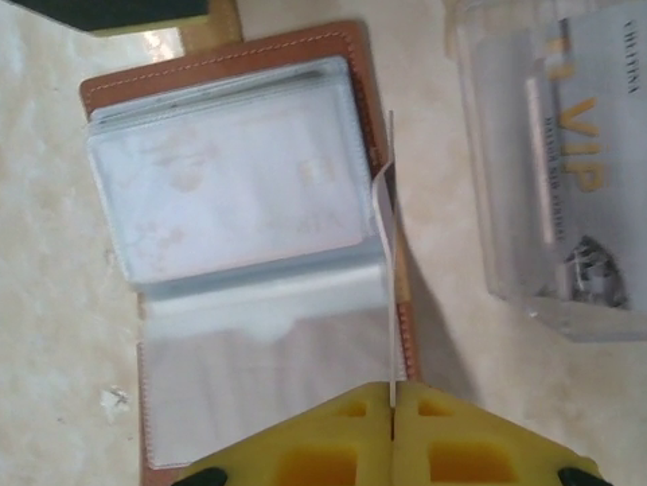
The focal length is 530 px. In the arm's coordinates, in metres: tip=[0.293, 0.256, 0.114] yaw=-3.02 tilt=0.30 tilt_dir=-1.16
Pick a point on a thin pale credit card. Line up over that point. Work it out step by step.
Thin pale credit card: pixel (388, 218)
Spot straight below the gripper: (417, 261)
Gap right in the picture ≈ -0.011 m
Gap up in the picture ≈ 0.016 m
Picture right, in the arm's axes = (cos(yaw), sin(yaw)) = (cos(-3.02), sin(-3.02)) = (-0.993, -0.121)
Picture up, in the arm's axes = (-sin(yaw), cos(yaw)) = (0.121, -0.993)
Move = gap right * picture right + gap up * picture up = -0.011 * (-0.993, -0.121) + 0.016 * (0.121, -0.993) = (0.013, -0.015) m
New position = tip + move = (0.293, 0.256) + (0.013, -0.015) = (0.306, 0.241) m
Distance to move = sqrt(0.013^2 + (-0.015)^2) = 0.01985 m
Already lined up (within 0.02 m)? 0.01985 < 0.02, so yes
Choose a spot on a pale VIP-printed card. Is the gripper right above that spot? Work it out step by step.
Pale VIP-printed card: pixel (607, 151)
Spot straight below the gripper: (417, 261)
Gap right in the picture ≈ 0.054 m
Gap up in the picture ≈ 0.043 m
Picture right, in the arm's axes = (cos(yaw), sin(yaw)) = (cos(-3.02), sin(-3.02)) = (-0.993, -0.121)
Picture up, in the arm's axes = (-sin(yaw), cos(yaw)) = (0.121, -0.993)
Move = gap right * picture right + gap up * picture up = 0.054 * (-0.993, -0.121) + 0.043 * (0.121, -0.993) = (-0.048, -0.049) m
New position = tip + move = (0.293, 0.256) + (-0.048, -0.049) = (0.245, 0.207) m
Distance to move = sqrt((-0.048)^2 + (-0.049)^2) = 0.069 m
Lined up (within 0.02 m)? 0.069 >= 0.02, so no
